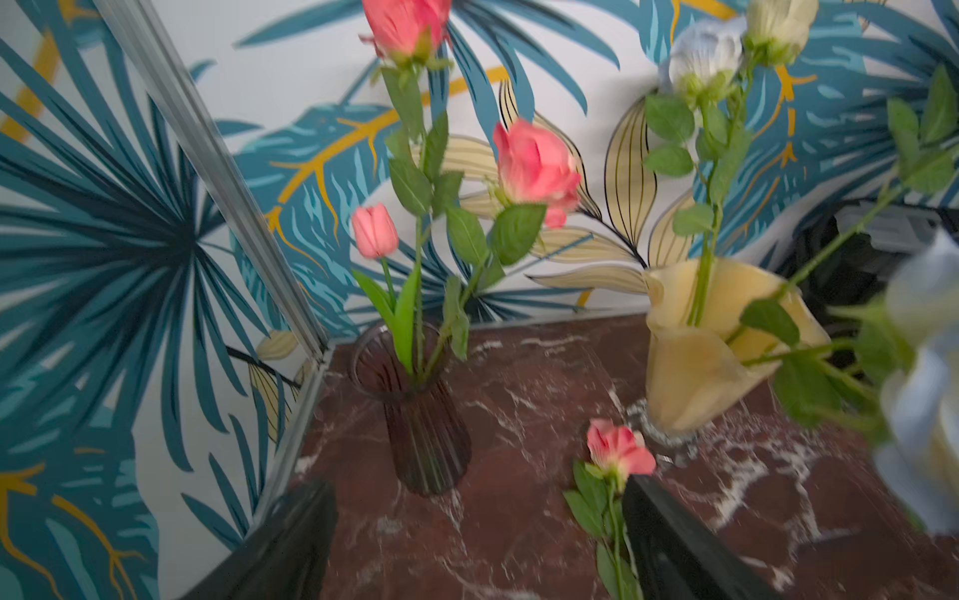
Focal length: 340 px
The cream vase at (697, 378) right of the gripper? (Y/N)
Y
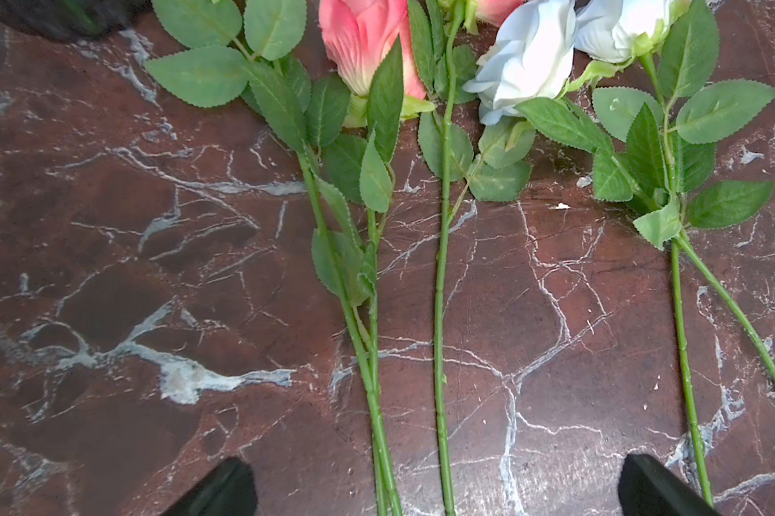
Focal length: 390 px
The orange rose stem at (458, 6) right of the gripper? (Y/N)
Y
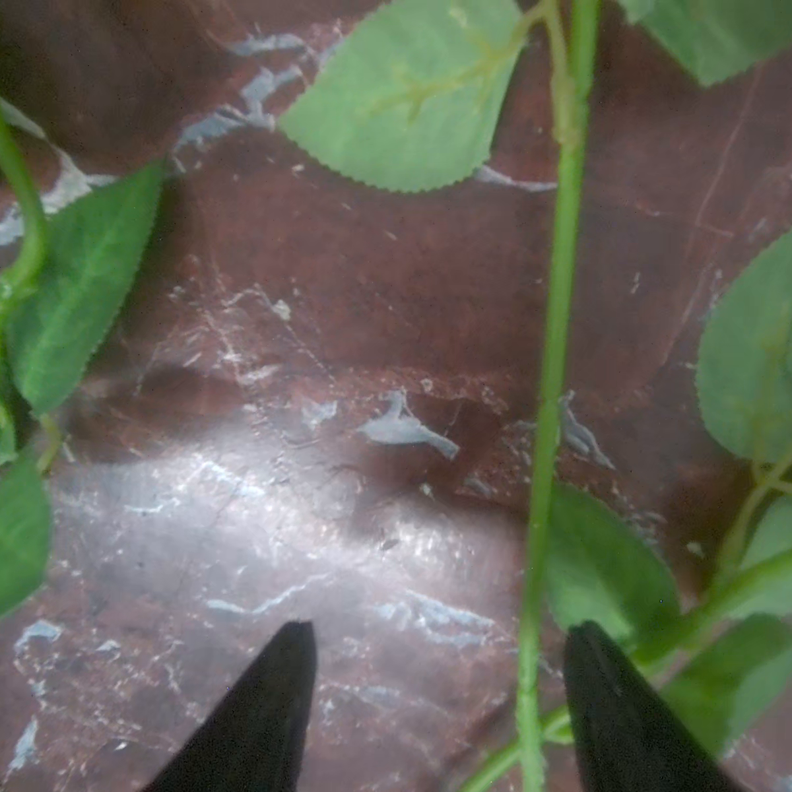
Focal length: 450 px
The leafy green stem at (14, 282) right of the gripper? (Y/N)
N
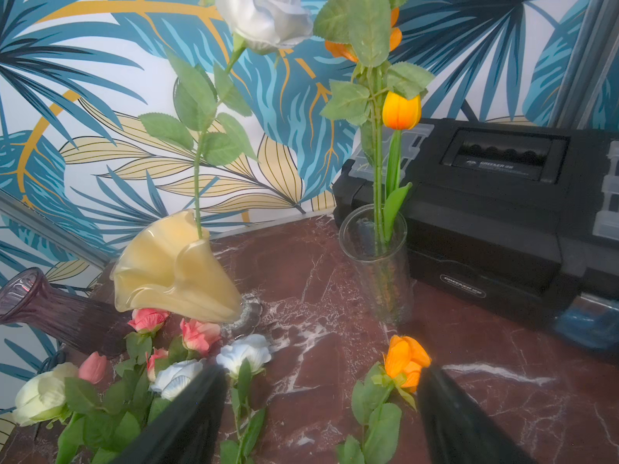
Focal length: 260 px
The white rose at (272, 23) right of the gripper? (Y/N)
N
